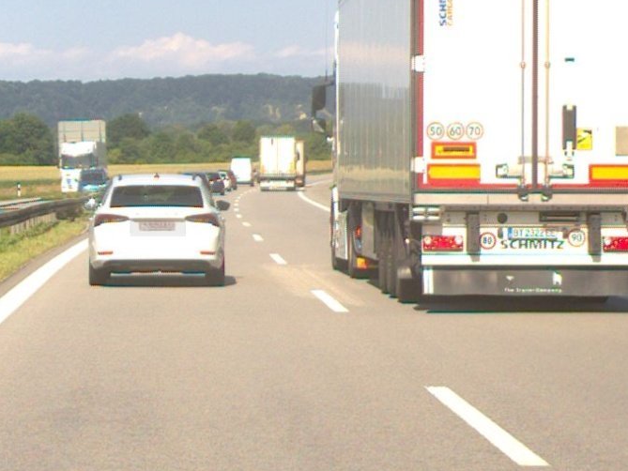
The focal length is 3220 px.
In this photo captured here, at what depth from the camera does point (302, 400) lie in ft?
67.7

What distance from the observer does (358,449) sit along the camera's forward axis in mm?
17281

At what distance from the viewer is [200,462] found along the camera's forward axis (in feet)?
54.1

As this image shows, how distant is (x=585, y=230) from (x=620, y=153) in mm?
878

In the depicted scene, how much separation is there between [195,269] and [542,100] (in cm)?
784

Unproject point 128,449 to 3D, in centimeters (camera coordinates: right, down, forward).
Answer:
(-99, 114, 1720)

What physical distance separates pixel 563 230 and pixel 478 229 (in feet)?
2.93

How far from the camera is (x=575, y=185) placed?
33007mm

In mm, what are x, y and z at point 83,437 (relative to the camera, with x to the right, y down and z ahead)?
(-1278, 1112, 17779)

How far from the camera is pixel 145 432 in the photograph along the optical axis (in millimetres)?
18328

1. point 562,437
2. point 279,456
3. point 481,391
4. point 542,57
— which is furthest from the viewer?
point 542,57

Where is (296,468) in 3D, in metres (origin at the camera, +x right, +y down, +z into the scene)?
(-0.09, 1.18, 16.38)

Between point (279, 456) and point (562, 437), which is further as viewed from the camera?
point (562, 437)

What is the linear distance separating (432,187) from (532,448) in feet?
57.4

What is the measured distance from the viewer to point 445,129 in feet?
107

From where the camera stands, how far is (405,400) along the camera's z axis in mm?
20932

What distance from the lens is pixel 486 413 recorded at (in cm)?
1972

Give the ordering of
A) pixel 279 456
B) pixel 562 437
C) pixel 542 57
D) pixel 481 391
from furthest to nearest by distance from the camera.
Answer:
pixel 542 57
pixel 481 391
pixel 562 437
pixel 279 456

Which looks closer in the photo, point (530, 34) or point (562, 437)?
point (562, 437)

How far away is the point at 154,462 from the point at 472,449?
184cm

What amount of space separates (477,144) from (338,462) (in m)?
16.5

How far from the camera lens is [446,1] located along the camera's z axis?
1285 inches

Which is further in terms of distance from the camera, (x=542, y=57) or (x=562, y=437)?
(x=542, y=57)
